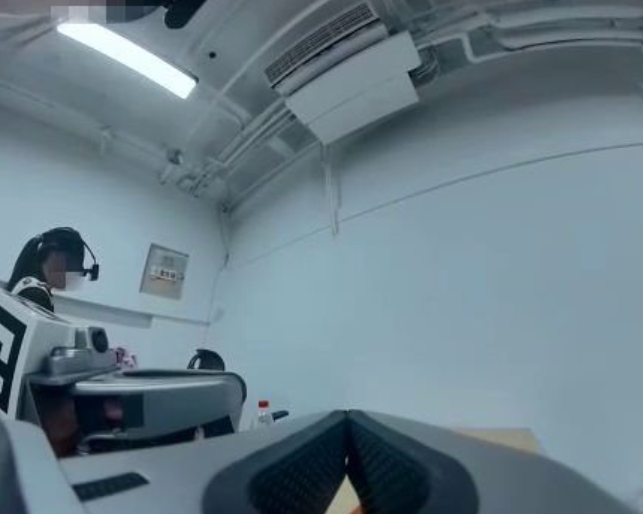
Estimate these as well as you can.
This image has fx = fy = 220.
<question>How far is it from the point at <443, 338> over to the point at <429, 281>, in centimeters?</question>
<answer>33.5 centimeters.</answer>
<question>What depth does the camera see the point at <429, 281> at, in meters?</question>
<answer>1.204 meters.</answer>
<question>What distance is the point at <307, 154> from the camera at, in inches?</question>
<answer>93.4 inches.</answer>
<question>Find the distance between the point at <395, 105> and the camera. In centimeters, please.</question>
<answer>159.3 centimeters.</answer>
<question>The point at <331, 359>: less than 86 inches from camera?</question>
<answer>Yes.</answer>
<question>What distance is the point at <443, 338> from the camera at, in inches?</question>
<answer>41.1 inches.</answer>
